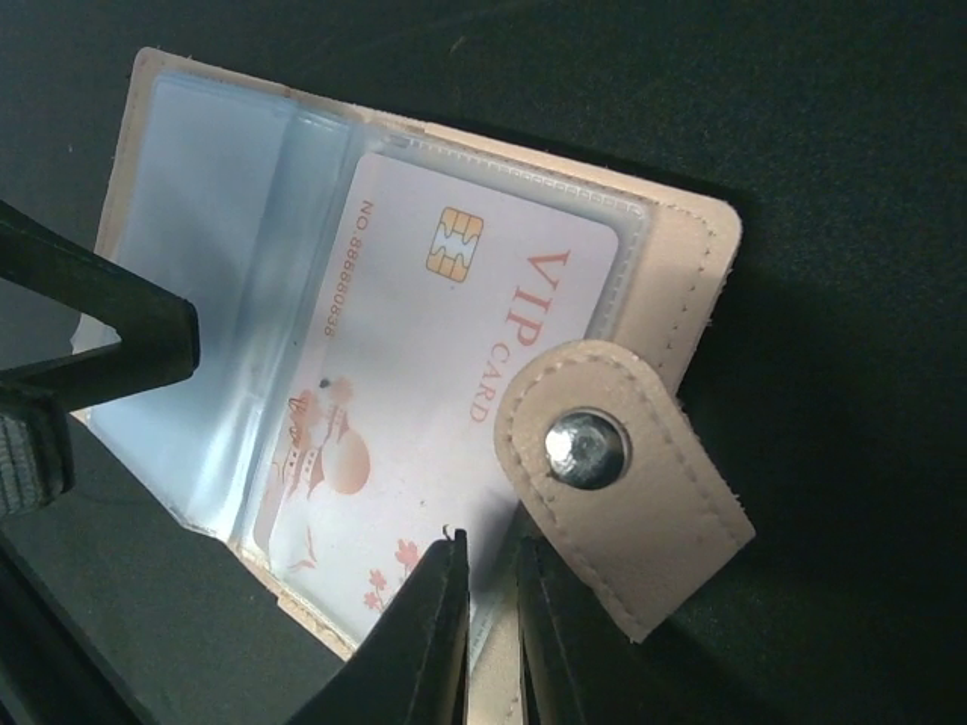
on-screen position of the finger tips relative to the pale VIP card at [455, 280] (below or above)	below
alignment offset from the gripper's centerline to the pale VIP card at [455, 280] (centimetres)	left 0.7, up 4.0
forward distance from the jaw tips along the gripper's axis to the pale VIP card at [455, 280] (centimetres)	2.8
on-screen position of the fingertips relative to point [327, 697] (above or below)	above
